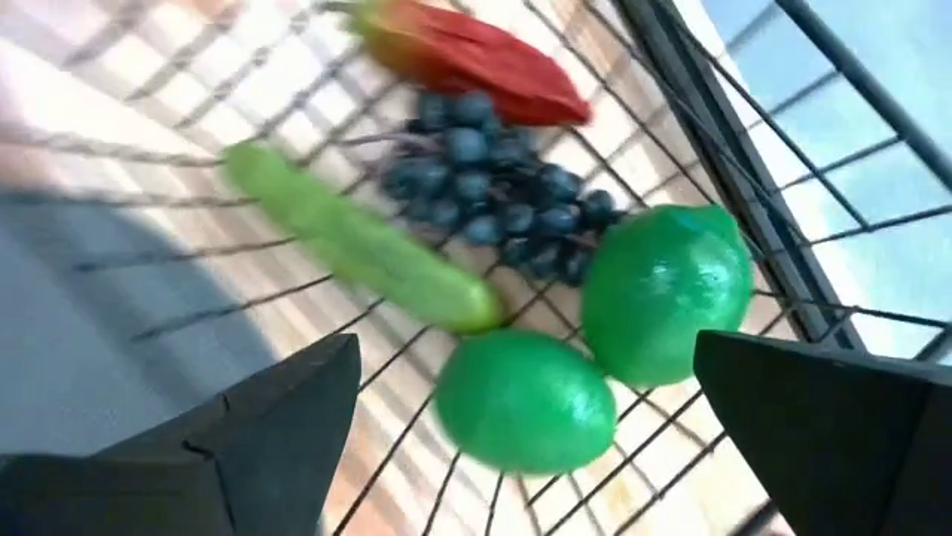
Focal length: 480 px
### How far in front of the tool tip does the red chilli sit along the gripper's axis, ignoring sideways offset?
14.7 cm.

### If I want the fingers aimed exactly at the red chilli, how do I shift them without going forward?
Left: 1.2 cm, then up: 6.4 cm.

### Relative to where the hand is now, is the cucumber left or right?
Left.

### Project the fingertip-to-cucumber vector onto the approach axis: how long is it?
12.0 cm.

